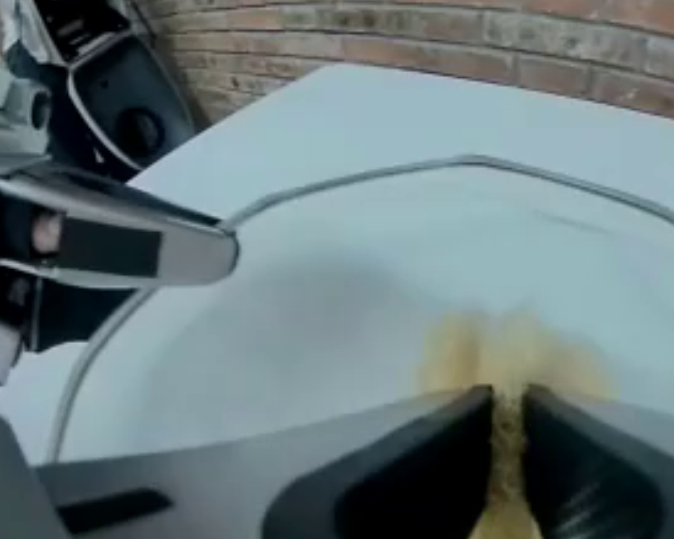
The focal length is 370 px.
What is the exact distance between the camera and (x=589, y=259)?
209 millimetres

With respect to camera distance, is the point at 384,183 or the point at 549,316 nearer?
the point at 549,316

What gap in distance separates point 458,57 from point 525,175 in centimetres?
36.8

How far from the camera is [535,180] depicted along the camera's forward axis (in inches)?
10.77

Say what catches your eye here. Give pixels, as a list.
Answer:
- yellow sponge [500,358]

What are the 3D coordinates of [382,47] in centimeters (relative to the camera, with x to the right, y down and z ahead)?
(5.8, -40.8, 63.2)

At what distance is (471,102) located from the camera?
0.395 metres

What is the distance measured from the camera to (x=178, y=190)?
0.411 m

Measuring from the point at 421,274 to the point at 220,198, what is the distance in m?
0.225

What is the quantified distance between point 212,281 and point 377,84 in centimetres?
40.3

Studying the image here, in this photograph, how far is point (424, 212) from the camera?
0.288m

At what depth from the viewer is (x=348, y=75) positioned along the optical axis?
20.99 inches

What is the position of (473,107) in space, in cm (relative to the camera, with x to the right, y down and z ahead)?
(14.7, -18.8, 38.3)

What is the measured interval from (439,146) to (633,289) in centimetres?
23.1

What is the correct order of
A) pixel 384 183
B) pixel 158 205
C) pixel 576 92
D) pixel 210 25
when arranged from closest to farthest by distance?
pixel 158 205 < pixel 384 183 < pixel 576 92 < pixel 210 25

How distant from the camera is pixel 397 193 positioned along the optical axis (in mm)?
314

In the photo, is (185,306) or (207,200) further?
(207,200)

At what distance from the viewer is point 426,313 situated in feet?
0.752
